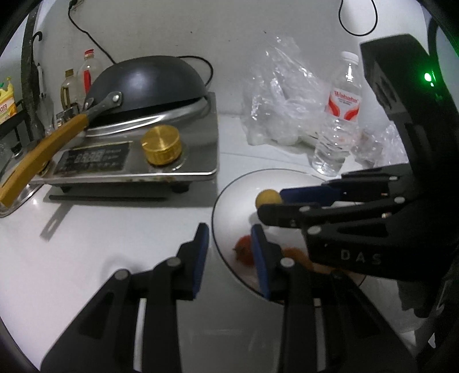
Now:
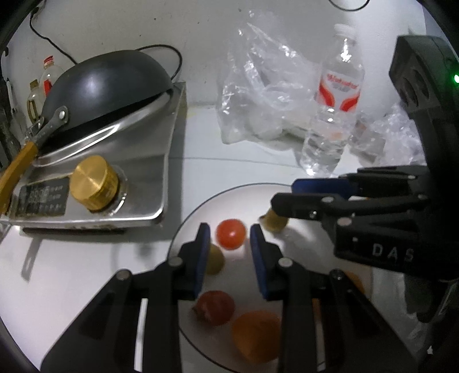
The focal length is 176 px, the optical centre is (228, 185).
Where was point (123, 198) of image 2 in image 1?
[185, 159]
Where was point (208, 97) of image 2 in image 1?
[233, 108]
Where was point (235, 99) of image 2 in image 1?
[261, 109]
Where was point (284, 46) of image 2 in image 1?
[303, 68]
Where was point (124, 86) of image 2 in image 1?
[171, 85]
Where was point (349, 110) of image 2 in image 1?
[351, 119]
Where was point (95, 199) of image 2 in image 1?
[162, 155]
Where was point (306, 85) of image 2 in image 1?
[318, 100]
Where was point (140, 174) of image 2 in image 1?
[197, 145]
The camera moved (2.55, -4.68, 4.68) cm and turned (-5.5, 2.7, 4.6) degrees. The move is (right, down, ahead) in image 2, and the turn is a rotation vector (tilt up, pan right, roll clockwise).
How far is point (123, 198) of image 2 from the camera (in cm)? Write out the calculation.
Match in image 1: (185, 159)
Lens distortion: too large to triangulate
Estimated depth ≈ 11.5 cm
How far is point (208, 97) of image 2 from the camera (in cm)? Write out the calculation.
Match in image 1: (233, 108)
Lens distortion: too large to triangulate
Estimated depth ≈ 46.8 cm
